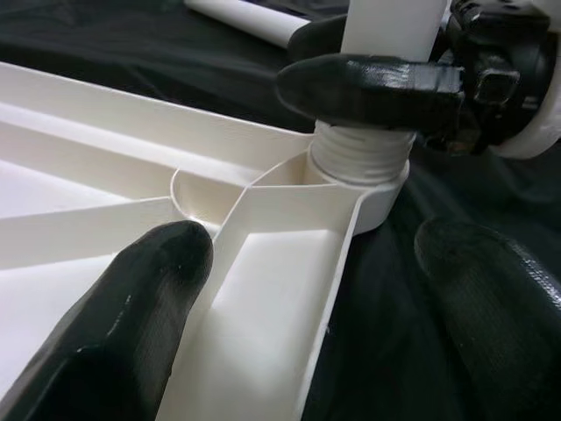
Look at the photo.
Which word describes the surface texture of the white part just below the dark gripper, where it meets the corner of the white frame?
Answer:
Ridged
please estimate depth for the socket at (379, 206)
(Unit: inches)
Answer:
8.1 in
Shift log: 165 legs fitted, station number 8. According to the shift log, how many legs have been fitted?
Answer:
The log says 165 legs have been fitted.
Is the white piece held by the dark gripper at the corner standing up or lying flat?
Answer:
It is standing up.
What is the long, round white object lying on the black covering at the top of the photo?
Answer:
Tube
